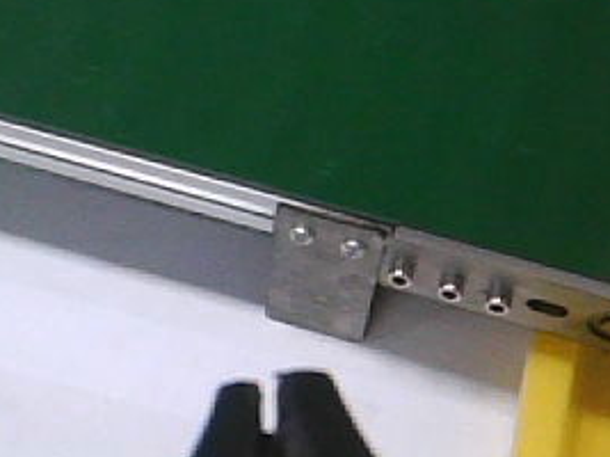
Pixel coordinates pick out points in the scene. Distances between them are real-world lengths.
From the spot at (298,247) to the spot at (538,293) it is 7 centimeters.
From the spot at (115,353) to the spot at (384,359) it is 9 centimeters.
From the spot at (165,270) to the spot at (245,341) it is 4 centimeters.
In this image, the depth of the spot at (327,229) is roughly 33 centimeters.
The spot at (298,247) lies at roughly 34 centimeters from the camera.
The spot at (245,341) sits 38 centimeters from the camera.
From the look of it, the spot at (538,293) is 32 centimeters from the camera.
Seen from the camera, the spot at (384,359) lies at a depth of 38 centimeters.
